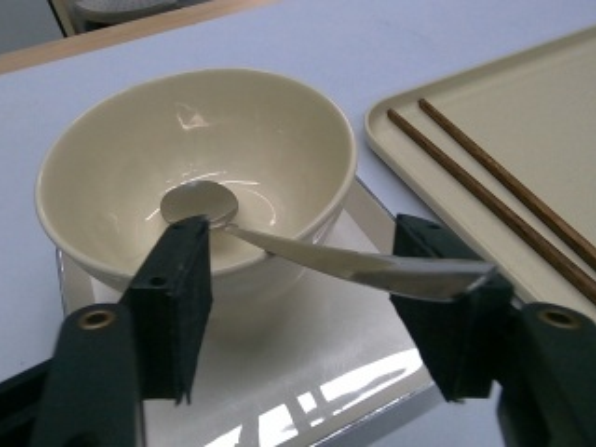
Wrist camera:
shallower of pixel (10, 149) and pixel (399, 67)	pixel (10, 149)
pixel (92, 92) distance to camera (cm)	30.4
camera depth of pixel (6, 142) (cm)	26.4
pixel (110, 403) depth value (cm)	5.0
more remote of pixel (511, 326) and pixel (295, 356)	pixel (295, 356)
